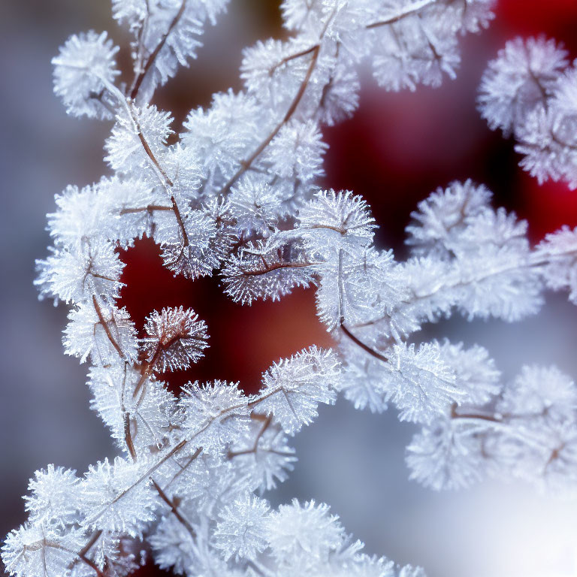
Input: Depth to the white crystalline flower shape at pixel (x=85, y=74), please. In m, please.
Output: The depth is 0.101 meters.
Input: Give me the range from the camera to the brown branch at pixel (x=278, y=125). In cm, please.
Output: 10.6 centimeters.
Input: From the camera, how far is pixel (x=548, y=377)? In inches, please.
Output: Approximately 4.5 inches.
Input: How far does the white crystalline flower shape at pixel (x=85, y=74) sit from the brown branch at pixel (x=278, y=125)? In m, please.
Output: My estimate is 0.029 meters.
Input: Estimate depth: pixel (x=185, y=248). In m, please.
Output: Roughly 0.095 meters.
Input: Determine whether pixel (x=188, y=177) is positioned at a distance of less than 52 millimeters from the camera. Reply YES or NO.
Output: NO
